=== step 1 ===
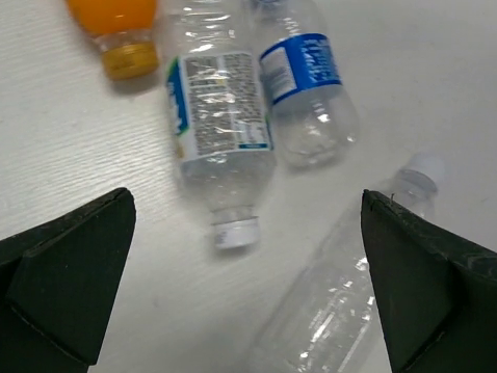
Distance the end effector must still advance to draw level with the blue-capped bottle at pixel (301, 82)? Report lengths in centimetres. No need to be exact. 14
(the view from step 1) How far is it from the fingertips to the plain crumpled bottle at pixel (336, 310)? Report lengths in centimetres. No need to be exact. 21
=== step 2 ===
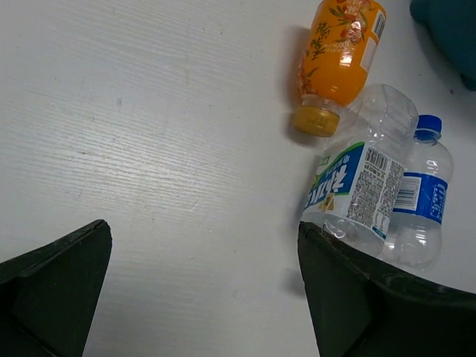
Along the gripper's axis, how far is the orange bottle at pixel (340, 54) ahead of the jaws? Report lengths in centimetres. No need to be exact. 19
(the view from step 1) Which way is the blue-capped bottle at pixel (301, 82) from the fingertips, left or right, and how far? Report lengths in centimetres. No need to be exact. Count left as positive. -3
